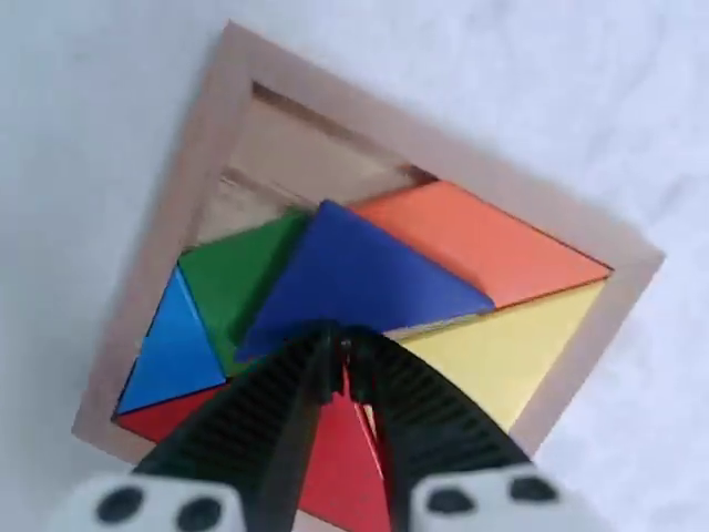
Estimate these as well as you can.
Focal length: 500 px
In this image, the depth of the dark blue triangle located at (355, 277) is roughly 12.2 cm.
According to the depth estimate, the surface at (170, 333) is 13.0 cm from the camera.
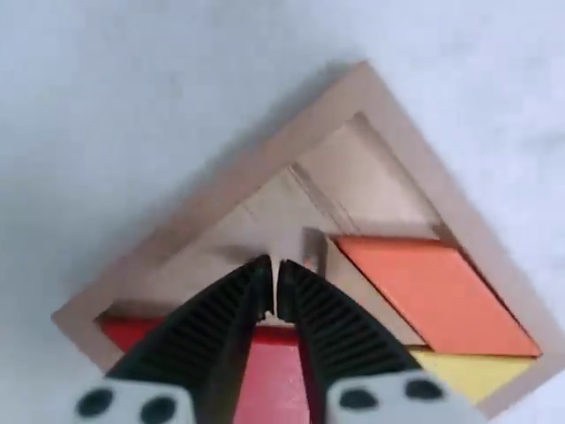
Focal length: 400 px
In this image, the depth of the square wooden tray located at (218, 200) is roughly 11.5 cm.
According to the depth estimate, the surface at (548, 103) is 11.9 cm from the camera.
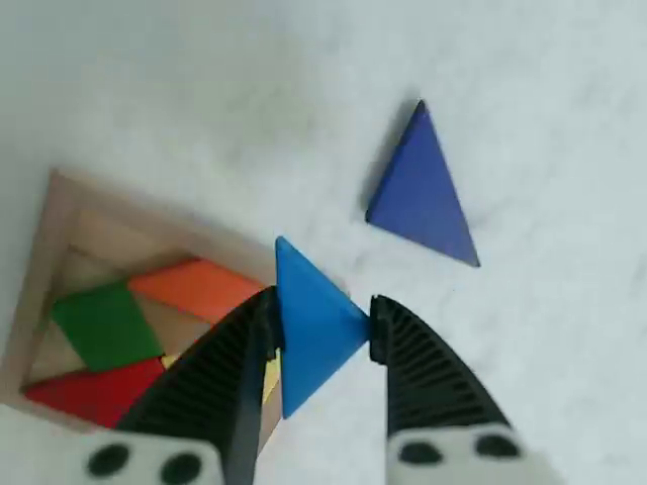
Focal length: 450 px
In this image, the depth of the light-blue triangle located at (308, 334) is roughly 12.4 cm.
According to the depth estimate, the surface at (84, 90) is 15.6 cm from the camera.
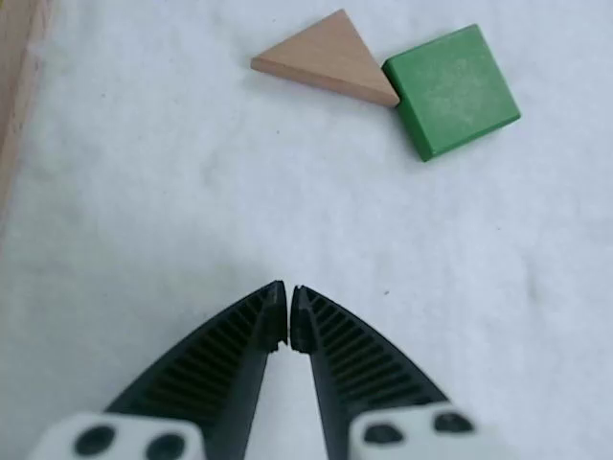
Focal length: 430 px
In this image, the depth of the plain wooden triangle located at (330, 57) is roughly 13.6 cm.
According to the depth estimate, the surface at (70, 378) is 12.6 cm from the camera.
